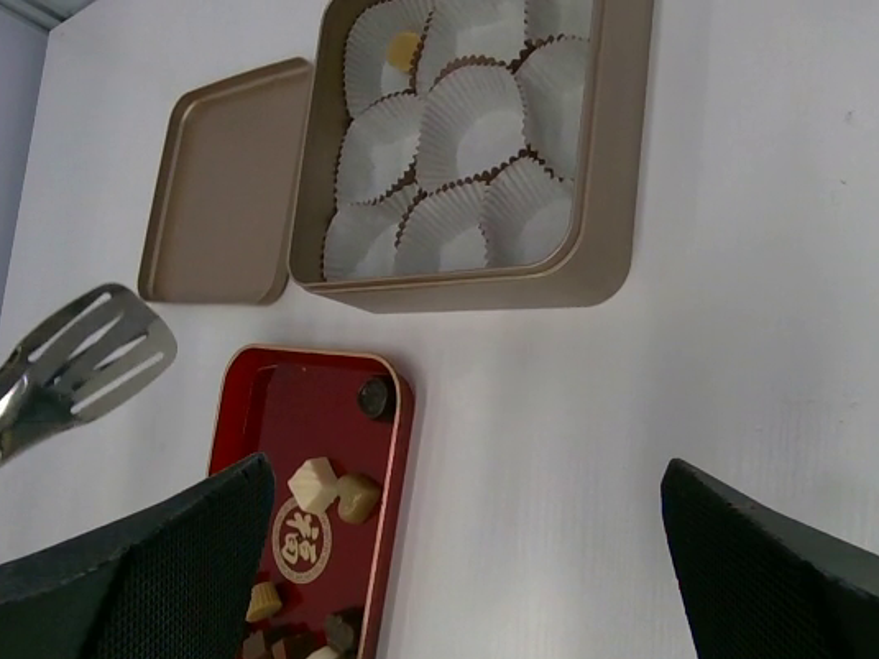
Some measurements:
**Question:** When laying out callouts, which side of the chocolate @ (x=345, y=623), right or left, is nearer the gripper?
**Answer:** right

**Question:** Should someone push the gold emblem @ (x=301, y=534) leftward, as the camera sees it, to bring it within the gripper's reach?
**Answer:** no

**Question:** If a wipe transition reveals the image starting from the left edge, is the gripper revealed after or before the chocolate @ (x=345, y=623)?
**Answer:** after

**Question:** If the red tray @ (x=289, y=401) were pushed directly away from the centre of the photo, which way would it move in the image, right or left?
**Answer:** left

